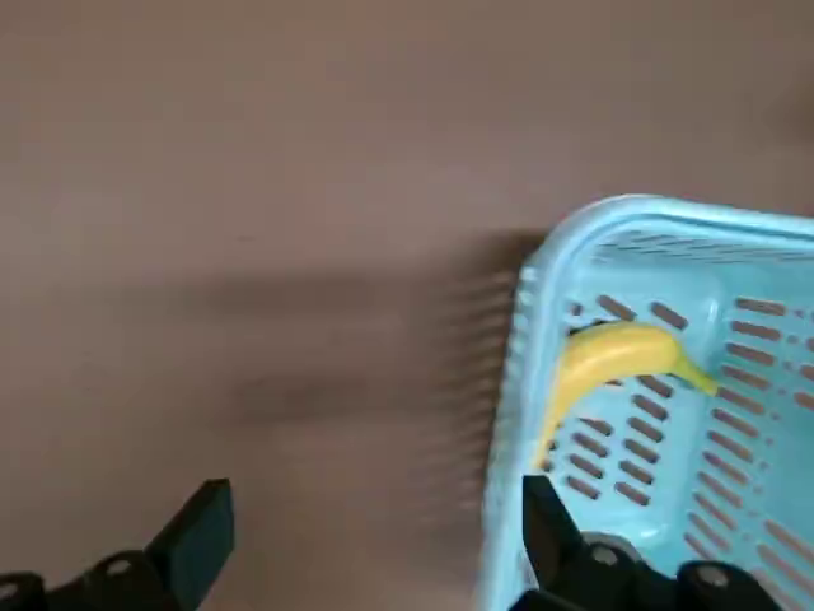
the banana located at 612,350 distance from viewpoint (mm) = 350
alignment offset from the gripper axis to the banana located at 612,350 (mm) = right: 153, then up: 1
L/R of the blue basket located at 705,477 w.r.t. gripper = right
fingertip plane to the blue basket located at 705,477 (mm) = 202
